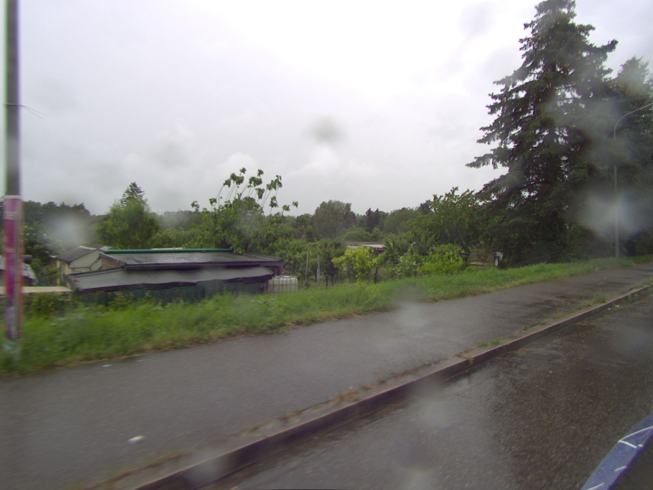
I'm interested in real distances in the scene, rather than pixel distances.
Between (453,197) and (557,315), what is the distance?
2696cm

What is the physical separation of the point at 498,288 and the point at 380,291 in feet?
16.0

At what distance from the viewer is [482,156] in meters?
23.0

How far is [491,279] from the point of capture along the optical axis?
11849 millimetres

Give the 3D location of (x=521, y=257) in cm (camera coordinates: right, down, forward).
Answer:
(1094, 70, 2338)

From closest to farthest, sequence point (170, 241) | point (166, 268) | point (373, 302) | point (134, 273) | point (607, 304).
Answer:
point (373, 302)
point (607, 304)
point (134, 273)
point (166, 268)
point (170, 241)

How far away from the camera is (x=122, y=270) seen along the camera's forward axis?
1105cm

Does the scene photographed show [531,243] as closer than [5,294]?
No

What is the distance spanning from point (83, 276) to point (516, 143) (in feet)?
67.5

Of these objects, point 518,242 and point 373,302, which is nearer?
point 373,302

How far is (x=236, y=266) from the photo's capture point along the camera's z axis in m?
13.2

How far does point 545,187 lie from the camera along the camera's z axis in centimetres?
2119

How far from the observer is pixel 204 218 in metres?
18.0

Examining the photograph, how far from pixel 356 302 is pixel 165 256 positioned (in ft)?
26.8

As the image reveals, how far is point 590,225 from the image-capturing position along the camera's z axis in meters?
25.6

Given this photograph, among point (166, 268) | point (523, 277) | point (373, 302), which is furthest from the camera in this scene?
point (523, 277)

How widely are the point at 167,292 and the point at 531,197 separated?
19133mm

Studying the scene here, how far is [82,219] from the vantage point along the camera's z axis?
2967 inches

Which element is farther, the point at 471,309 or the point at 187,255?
the point at 187,255

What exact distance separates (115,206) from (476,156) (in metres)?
18.8

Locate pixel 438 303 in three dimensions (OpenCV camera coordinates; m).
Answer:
(2.33, 1.17, 8.59)

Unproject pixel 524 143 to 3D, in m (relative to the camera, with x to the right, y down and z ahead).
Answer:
(9.72, -4.83, 20.44)

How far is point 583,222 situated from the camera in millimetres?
25943
